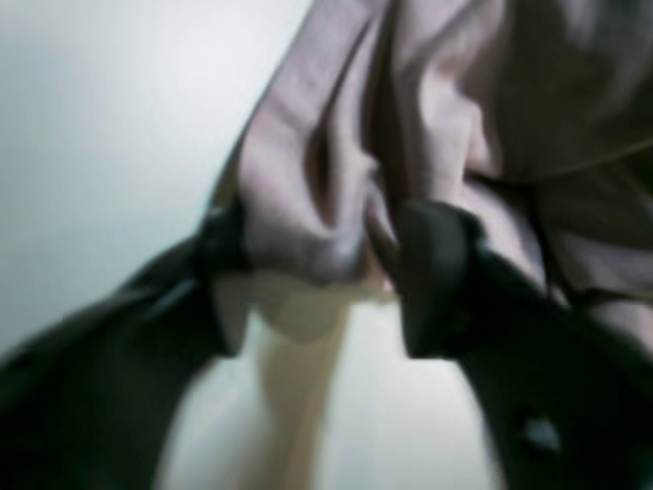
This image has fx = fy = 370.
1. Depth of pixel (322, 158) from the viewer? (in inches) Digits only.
4.9
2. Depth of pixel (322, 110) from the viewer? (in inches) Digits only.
4.9
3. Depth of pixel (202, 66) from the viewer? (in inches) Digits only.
4.4
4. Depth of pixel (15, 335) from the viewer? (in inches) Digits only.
3.5
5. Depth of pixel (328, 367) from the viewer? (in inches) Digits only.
5.1
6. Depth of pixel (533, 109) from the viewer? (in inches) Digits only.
6.3
